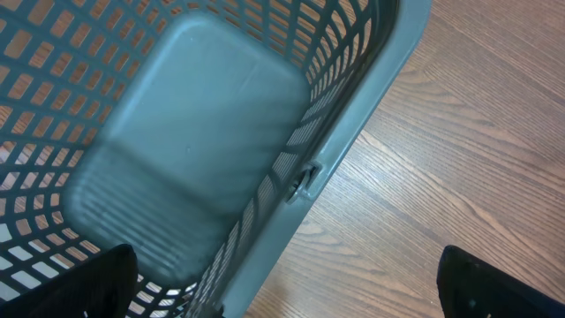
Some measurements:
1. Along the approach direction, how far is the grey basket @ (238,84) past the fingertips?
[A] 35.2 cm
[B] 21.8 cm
[A] 35.2 cm
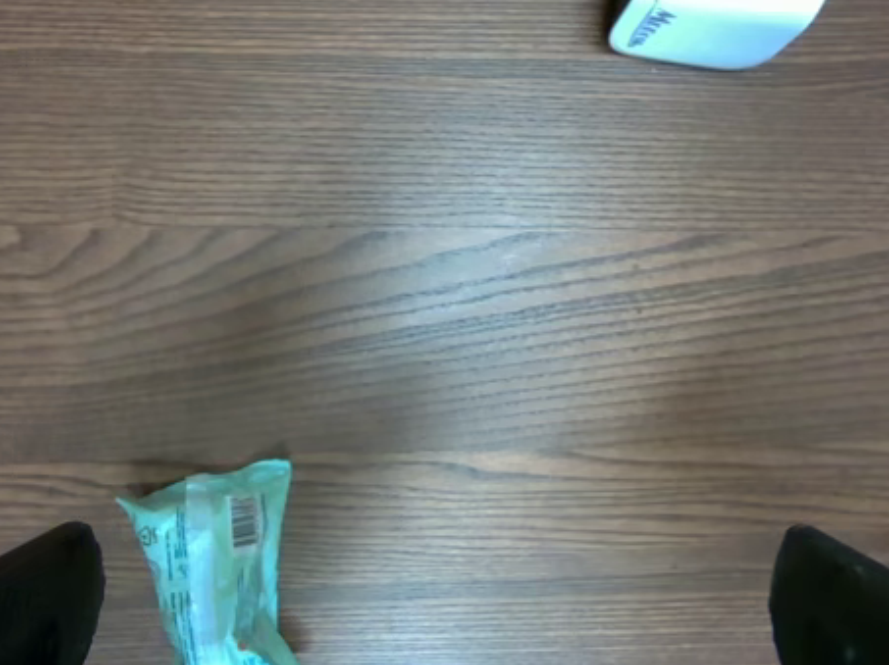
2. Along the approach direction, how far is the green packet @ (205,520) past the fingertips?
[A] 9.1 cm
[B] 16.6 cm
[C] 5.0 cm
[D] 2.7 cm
[B] 16.6 cm
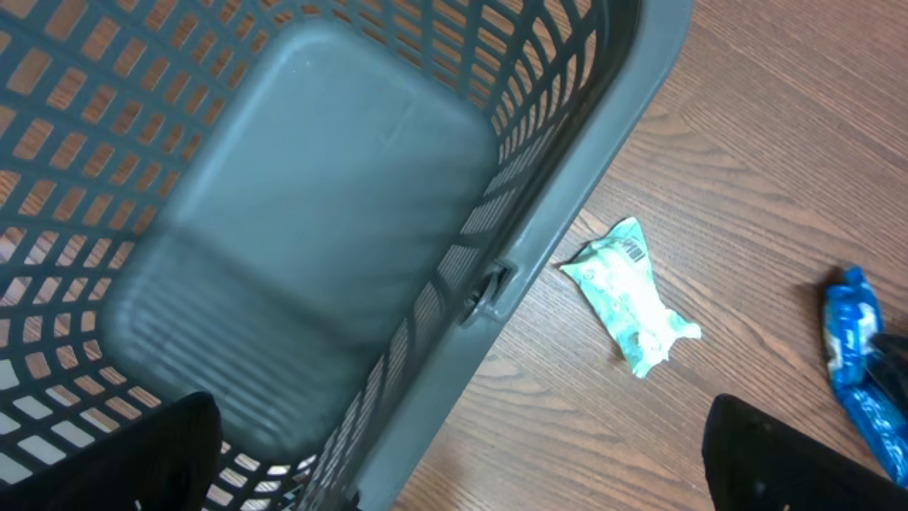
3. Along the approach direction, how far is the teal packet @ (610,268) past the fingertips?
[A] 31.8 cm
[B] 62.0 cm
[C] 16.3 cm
[A] 31.8 cm
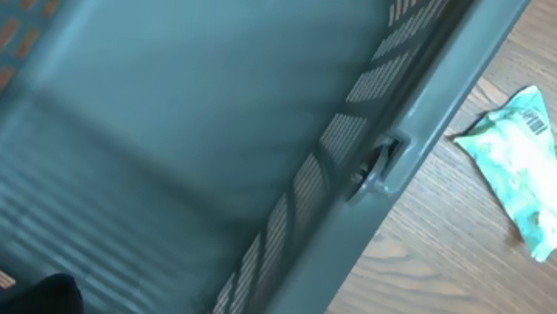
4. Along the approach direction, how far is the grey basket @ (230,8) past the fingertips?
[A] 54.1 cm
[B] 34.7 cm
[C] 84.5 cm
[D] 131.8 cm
[B] 34.7 cm
